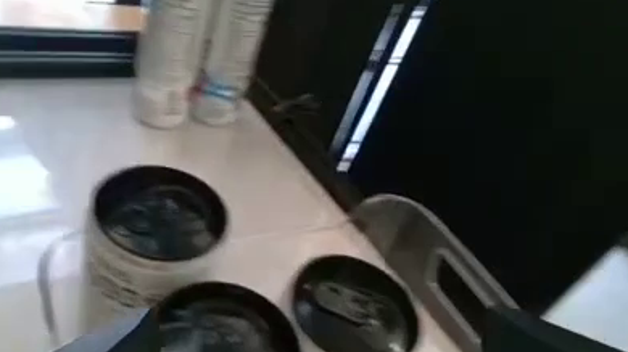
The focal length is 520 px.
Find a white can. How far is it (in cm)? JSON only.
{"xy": [157, 216], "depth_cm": 20.7}
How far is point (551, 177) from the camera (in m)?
0.887
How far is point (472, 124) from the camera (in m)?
0.959
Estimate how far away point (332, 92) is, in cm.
106.8
